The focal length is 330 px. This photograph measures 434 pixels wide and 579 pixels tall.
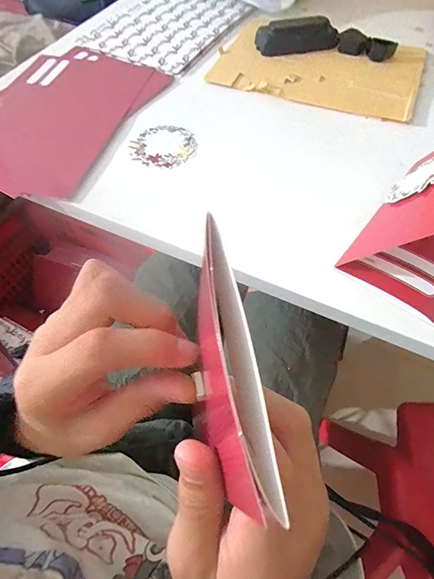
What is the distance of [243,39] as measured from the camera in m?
0.479

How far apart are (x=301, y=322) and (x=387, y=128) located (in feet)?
0.813

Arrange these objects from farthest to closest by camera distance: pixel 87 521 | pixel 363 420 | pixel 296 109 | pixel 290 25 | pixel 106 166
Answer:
pixel 363 420
pixel 290 25
pixel 296 109
pixel 106 166
pixel 87 521

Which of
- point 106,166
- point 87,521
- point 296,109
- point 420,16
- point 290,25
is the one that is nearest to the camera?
point 87,521

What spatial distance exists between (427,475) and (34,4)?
1329 mm

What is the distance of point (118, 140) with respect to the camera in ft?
1.223

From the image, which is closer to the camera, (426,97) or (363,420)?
(426,97)

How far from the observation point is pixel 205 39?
0.482m

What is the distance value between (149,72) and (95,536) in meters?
0.513

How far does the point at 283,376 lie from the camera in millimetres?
321

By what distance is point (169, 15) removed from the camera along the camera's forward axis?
0.524 m

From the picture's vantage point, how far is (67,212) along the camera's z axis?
1.090 ft

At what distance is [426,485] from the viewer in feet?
1.437

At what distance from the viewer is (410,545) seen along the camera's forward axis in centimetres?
38.6

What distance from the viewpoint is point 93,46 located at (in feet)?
1.587

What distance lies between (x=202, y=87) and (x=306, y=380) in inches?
15.03

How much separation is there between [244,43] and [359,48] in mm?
157

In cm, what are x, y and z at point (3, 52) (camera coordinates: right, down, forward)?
(-45.4, -50.4, 70.1)

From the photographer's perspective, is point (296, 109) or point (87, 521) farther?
point (296, 109)

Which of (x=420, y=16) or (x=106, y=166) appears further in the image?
(x=420, y=16)

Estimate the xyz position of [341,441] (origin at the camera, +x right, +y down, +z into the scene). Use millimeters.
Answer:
(220, 267, 582)

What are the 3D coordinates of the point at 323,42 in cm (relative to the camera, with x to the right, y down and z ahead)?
(14.6, -33.7, 45.1)

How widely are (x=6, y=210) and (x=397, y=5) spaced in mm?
768
